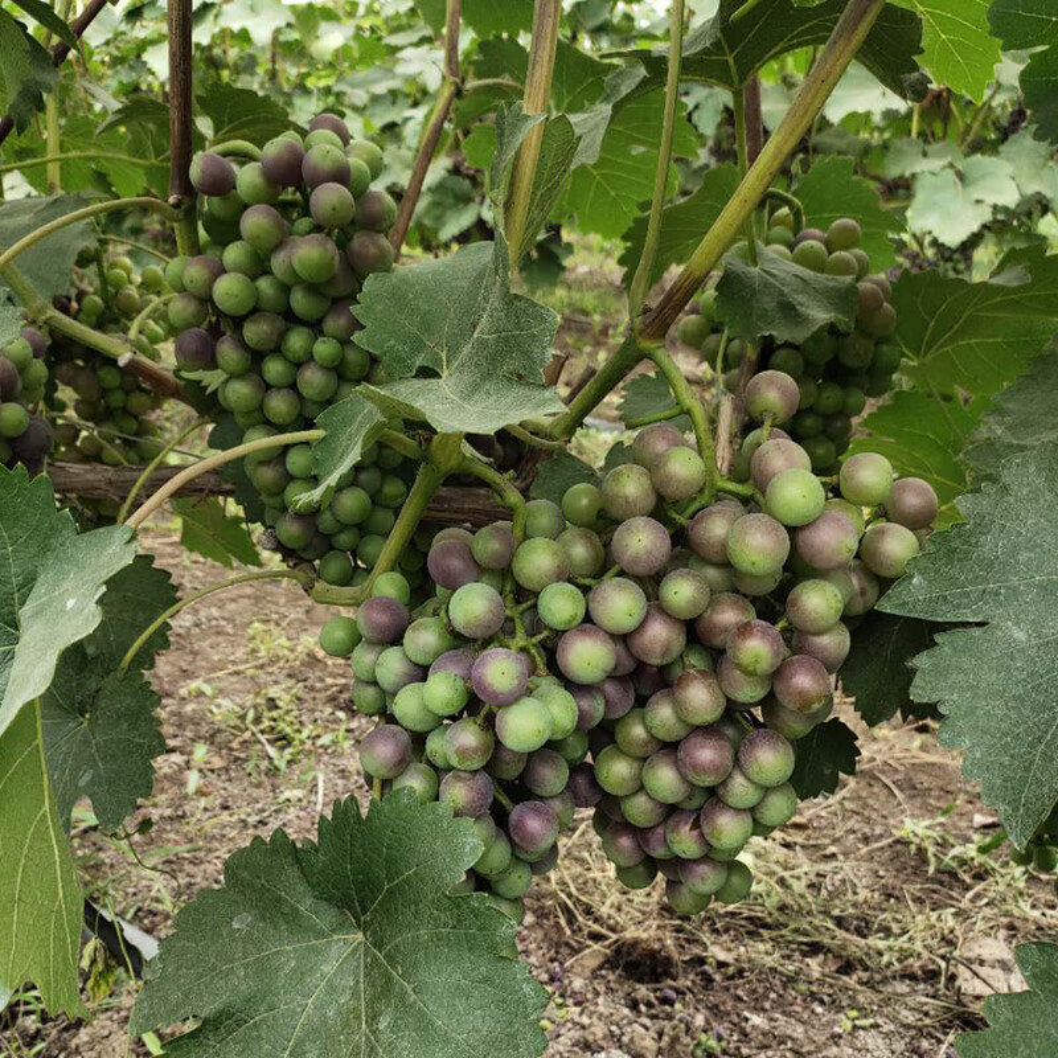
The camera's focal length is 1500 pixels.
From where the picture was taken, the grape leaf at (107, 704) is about 21.3 inches away.
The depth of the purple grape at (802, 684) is 16.9 inches.
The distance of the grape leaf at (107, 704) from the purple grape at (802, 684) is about 10.1 inches.
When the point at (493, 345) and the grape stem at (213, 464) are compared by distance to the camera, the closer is the point at (493, 345).
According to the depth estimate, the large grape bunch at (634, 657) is 17.8 inches from the camera.
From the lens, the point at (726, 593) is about 17.6 inches away.
